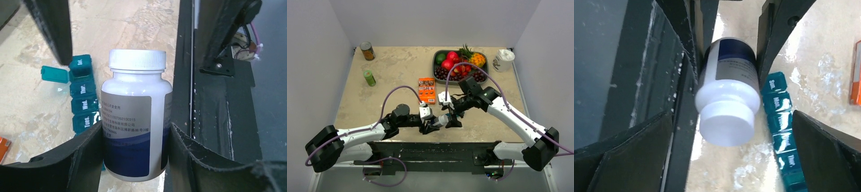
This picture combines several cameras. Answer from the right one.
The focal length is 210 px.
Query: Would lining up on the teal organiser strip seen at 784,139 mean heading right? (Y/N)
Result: Y
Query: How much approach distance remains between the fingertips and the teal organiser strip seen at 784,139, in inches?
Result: I'd say 2 in.
